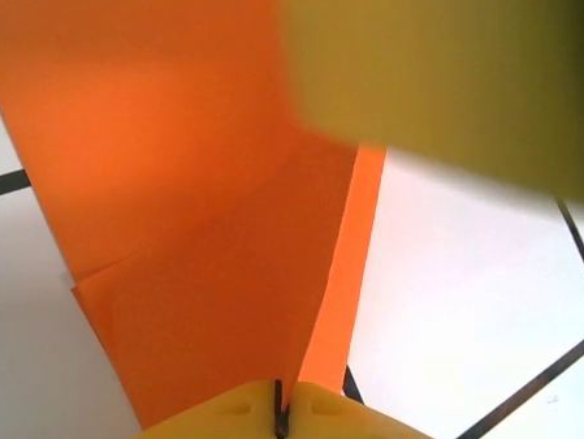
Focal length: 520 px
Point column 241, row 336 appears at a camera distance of 0.111 m.
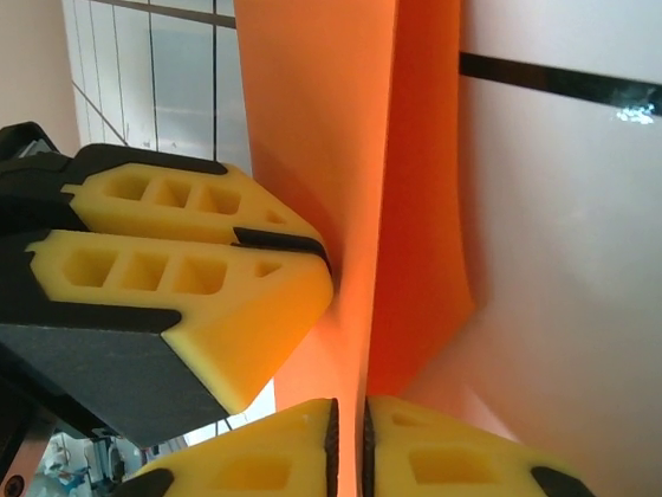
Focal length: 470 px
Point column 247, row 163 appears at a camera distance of 0.178 m.
